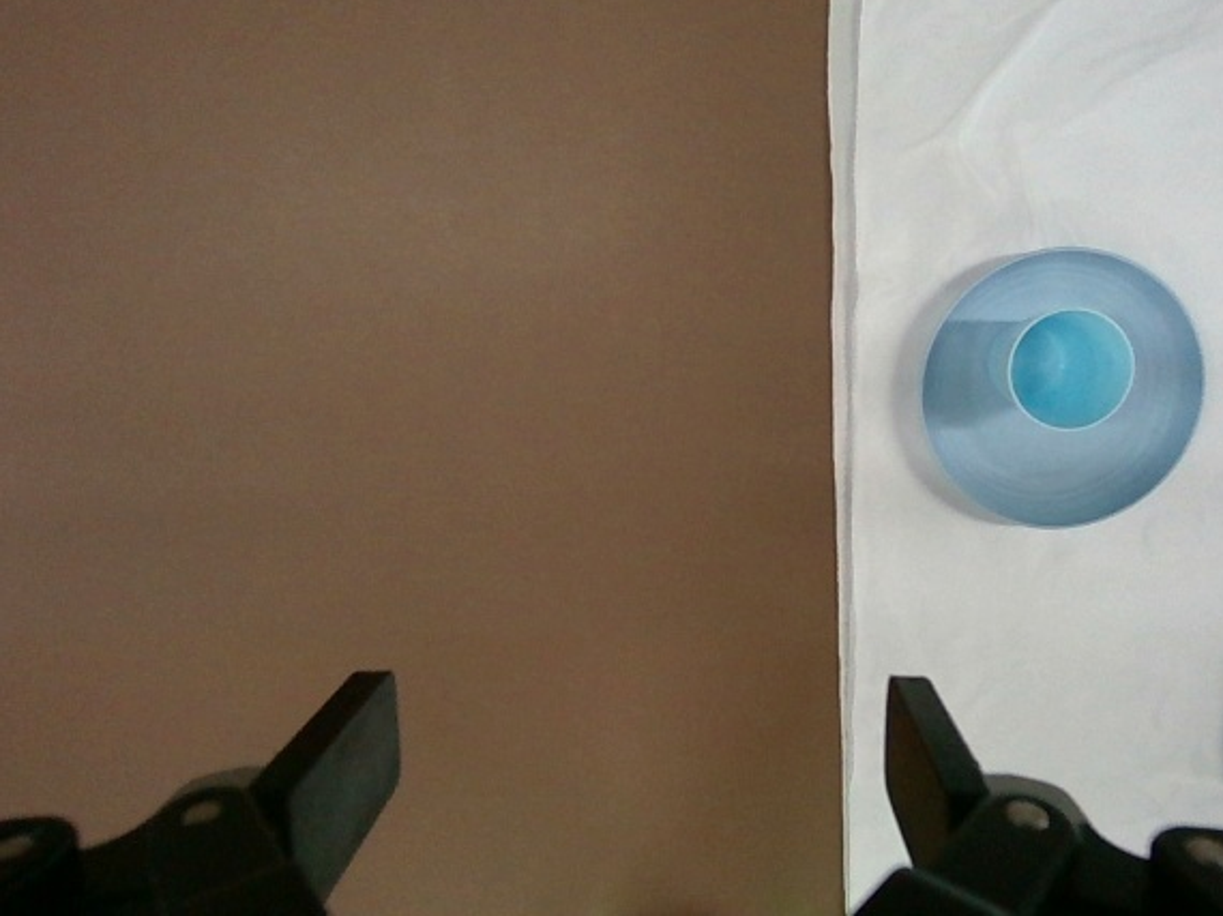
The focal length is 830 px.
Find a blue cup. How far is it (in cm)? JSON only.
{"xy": [1071, 370], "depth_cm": 58.1}
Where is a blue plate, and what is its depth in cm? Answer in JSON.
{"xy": [977, 453], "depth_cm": 59.6}
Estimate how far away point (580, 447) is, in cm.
61.9
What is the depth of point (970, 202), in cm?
57.9
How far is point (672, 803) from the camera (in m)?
0.658
